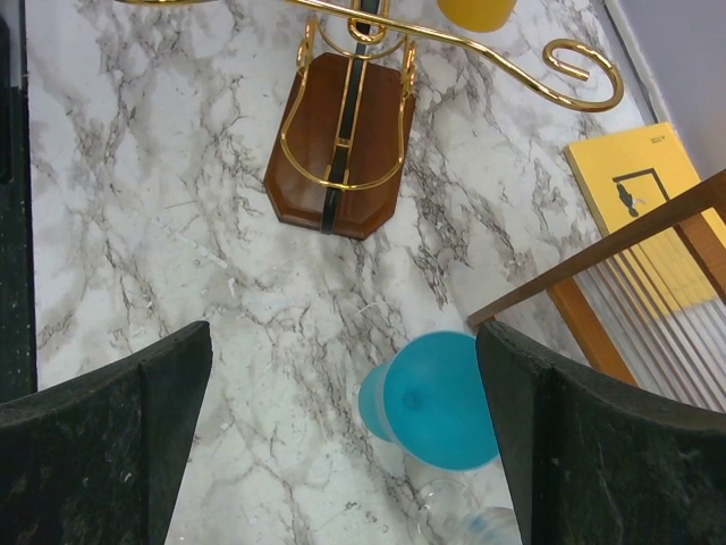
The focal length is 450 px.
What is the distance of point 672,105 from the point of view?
0.566 meters

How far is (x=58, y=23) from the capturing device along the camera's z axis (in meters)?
0.491

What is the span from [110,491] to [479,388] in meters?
0.253

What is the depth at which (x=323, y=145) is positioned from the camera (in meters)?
0.472

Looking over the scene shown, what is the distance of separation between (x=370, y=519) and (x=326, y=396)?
11.2 centimetres

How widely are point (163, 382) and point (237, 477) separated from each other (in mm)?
318

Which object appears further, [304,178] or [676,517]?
[304,178]

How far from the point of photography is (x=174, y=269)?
43.0 centimetres

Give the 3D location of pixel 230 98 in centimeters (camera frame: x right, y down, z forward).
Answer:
(-14.8, -19.5, 49.1)

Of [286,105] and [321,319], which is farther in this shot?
[286,105]

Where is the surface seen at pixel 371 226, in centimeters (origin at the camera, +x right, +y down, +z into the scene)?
(0.6, -4.9, 45.7)

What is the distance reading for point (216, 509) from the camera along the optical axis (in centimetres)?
37.7

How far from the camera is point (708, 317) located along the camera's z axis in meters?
0.484

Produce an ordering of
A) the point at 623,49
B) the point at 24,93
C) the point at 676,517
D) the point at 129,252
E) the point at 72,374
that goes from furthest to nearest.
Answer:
the point at 623,49, the point at 24,93, the point at 129,252, the point at 72,374, the point at 676,517

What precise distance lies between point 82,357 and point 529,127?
533 millimetres

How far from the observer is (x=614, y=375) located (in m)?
0.286

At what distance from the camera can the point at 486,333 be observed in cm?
14.1

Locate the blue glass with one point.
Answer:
(437, 397)
